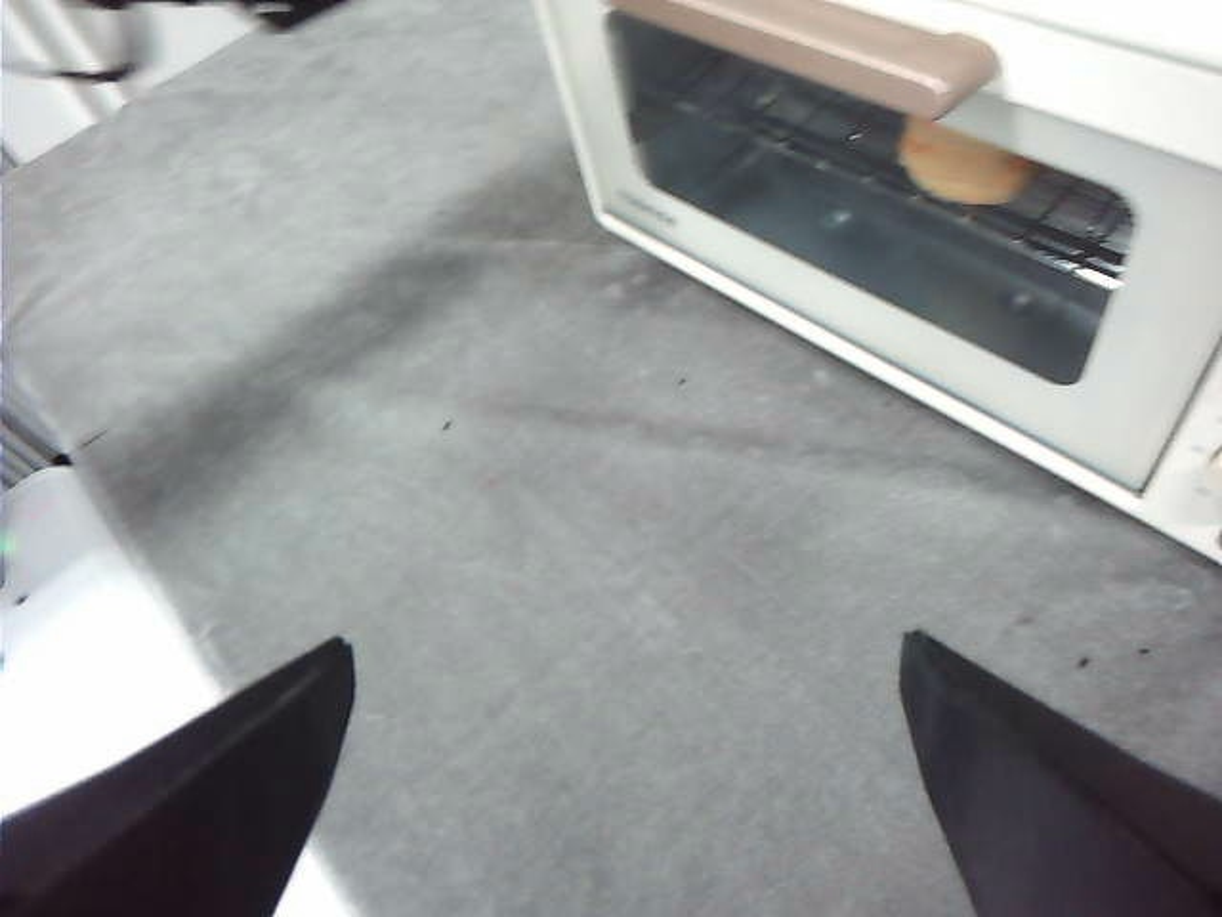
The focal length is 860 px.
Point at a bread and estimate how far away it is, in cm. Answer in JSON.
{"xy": [957, 167], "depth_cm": 32.3}
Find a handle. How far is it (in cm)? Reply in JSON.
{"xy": [913, 71], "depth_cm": 23.3}
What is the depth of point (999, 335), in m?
0.39
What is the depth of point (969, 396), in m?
0.36
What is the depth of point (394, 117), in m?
0.62
